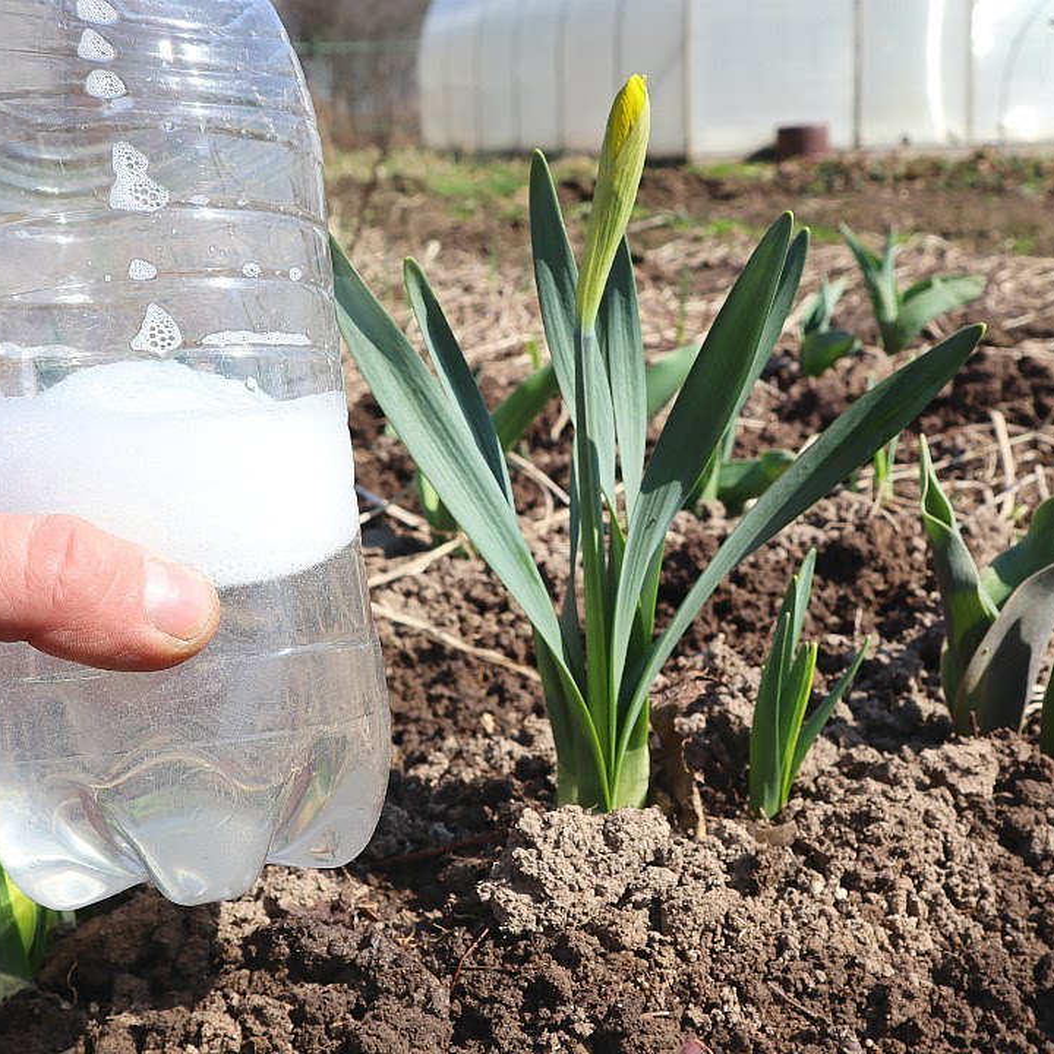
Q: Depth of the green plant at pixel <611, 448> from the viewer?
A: 674 millimeters
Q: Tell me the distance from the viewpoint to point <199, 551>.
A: 553 millimeters
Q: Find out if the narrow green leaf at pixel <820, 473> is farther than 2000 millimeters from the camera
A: no
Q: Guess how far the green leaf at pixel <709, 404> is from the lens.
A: 658 millimeters
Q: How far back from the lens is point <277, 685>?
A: 625 millimeters
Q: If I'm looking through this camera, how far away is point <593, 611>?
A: 667 millimeters
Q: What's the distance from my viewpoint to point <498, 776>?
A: 777 millimeters
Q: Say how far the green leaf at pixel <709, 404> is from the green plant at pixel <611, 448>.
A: 41 millimeters
